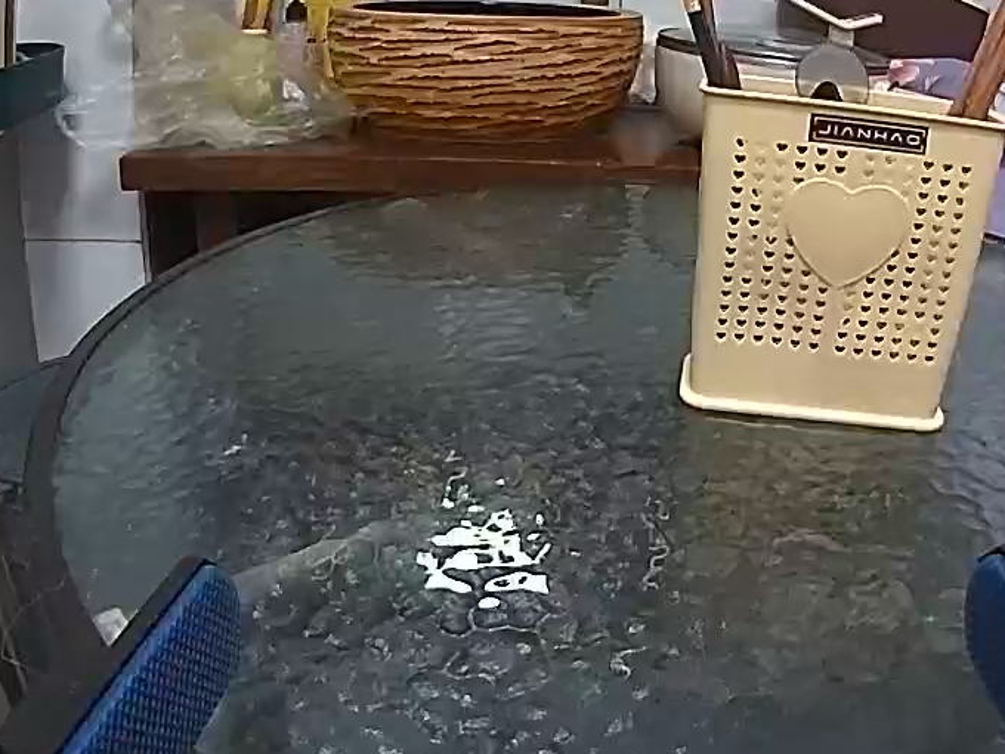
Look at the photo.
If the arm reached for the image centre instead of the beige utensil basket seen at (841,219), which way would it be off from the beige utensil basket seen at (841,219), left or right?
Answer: Left.
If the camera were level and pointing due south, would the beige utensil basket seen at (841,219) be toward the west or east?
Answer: West.
